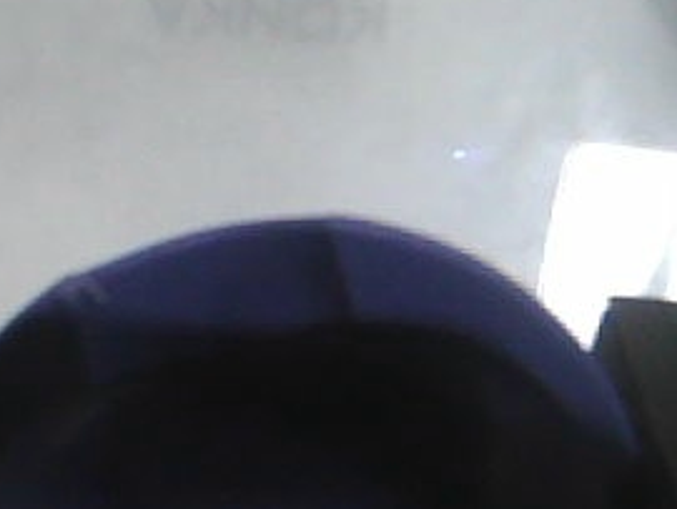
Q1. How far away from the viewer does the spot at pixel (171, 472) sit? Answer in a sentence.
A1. Measured from the camera, the spot at pixel (171, 472) is 3.7 inches away.

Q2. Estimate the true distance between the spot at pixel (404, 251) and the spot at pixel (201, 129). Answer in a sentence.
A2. As the crow flies, the spot at pixel (404, 251) to the spot at pixel (201, 129) is 3.6 inches.

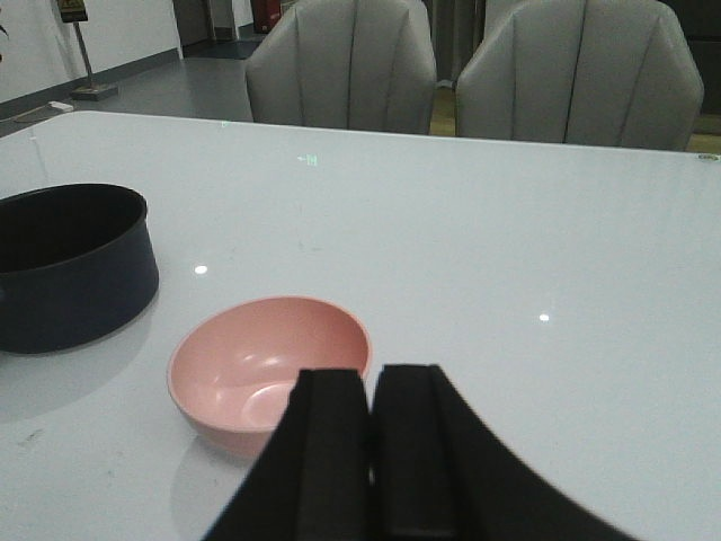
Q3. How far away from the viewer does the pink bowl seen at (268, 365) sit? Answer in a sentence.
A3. Measured from the camera, the pink bowl seen at (268, 365) is 16.4 inches away.

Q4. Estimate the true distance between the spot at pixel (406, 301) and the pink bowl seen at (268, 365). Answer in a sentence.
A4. As the crow flies, the spot at pixel (406, 301) to the pink bowl seen at (268, 365) is 5.9 inches.

